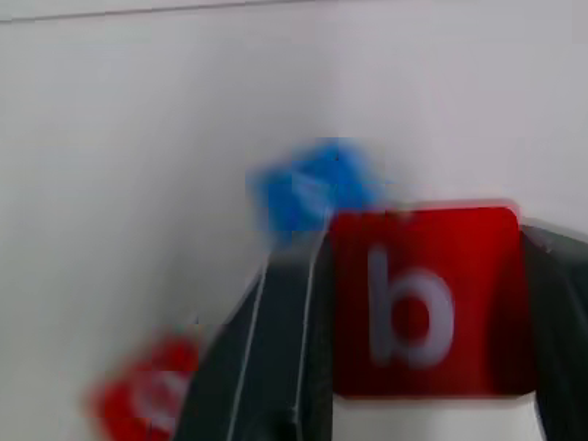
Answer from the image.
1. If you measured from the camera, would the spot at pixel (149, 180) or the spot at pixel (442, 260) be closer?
The spot at pixel (442, 260).
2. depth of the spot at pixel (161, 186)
17.9 cm.
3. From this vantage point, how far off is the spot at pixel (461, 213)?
9.5 cm.
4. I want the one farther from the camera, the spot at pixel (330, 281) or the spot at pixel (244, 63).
The spot at pixel (244, 63).
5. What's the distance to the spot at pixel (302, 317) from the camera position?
7.0 cm.
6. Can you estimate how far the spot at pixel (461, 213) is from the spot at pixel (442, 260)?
0.9 cm.
